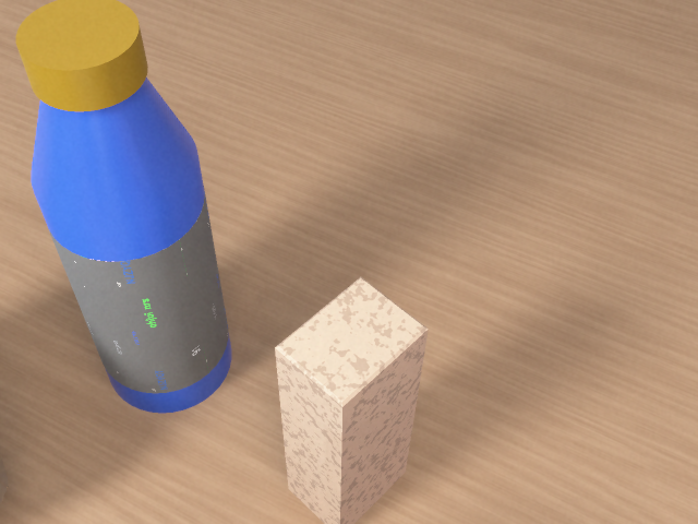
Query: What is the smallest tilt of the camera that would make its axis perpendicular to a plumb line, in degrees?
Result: About 52°.
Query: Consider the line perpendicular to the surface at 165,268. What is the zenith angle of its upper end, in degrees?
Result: About 90°.
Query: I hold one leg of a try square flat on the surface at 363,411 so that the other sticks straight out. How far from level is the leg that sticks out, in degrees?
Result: About 0°.
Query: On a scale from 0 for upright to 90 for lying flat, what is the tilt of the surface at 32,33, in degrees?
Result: About 90°.
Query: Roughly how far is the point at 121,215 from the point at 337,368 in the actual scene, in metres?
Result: About 0.072 metres.
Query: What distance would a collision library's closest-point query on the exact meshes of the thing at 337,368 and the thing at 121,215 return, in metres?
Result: About 0.048 metres.
